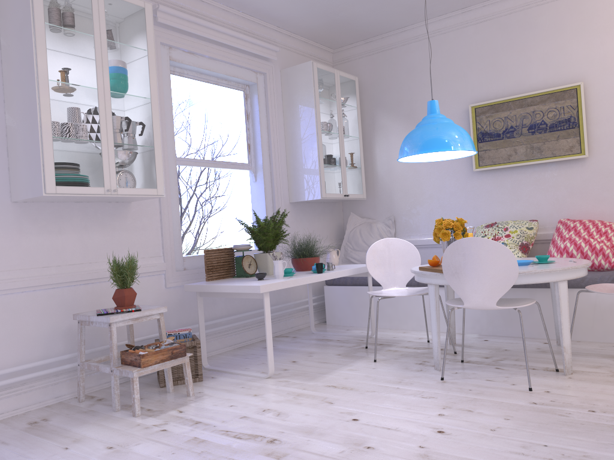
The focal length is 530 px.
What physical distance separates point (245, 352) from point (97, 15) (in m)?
2.64

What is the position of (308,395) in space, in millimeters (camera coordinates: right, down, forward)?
(9, 948, 3042)

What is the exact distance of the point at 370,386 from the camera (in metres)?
3.14

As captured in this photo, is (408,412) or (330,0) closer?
(408,412)

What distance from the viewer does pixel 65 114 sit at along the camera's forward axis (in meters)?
3.05

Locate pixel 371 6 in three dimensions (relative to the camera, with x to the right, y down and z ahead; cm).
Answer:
(58, -202, 480)

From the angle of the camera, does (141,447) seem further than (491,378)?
No

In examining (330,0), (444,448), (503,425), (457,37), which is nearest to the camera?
(444,448)

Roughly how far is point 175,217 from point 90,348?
1168 mm

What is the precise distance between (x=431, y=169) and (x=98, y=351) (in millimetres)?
3491

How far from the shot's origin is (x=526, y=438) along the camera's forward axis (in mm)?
2247

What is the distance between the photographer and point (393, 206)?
5.61m

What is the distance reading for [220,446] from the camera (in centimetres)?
239

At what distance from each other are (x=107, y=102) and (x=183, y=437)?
2.02 metres

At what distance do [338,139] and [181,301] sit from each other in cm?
227

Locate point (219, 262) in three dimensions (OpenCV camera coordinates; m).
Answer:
(-0.66, 0.24, 4.04)

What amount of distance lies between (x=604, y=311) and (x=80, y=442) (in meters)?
3.47

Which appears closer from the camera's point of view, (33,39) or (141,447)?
(141,447)

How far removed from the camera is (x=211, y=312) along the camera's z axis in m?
4.36

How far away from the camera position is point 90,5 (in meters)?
3.21

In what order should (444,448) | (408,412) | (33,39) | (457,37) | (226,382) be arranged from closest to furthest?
(444,448), (408,412), (33,39), (226,382), (457,37)

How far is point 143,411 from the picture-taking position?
9.69 ft

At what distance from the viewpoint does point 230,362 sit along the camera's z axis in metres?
3.97
